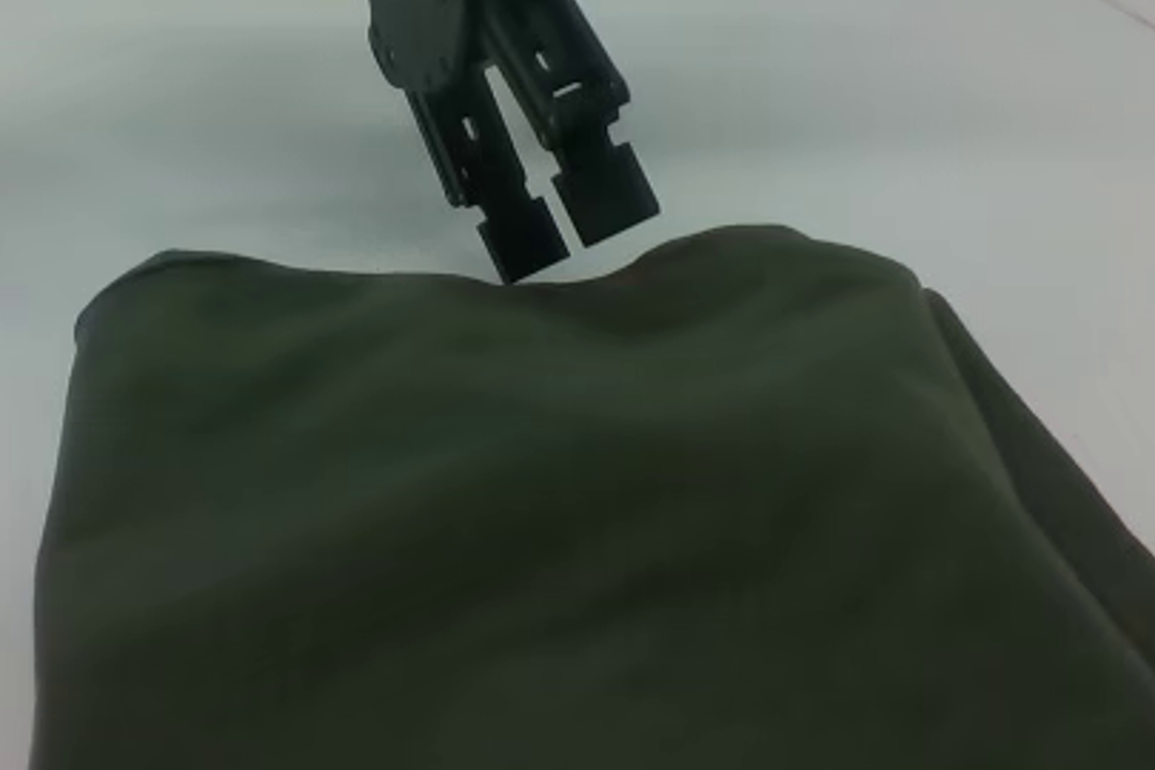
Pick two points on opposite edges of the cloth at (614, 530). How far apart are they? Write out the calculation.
Physical size ≈ 23.7 cm
Endpoints: (47, 530), (1127, 530)
Size in pixels = 1127 - 47 = 1080 px
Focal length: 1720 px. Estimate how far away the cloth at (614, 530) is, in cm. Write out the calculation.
Distance = focal length * physical size / size in pixels = 1720 * 23.7 / 1080 = 37.7 cm
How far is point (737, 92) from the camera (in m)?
0.64
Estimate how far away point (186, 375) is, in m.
0.42
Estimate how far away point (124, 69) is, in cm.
65.3
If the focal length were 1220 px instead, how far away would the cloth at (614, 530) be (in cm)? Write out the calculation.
Distance = focal length * physical size / size in pixels = 1220 * 23.7 / 1080 = 26.8 cm
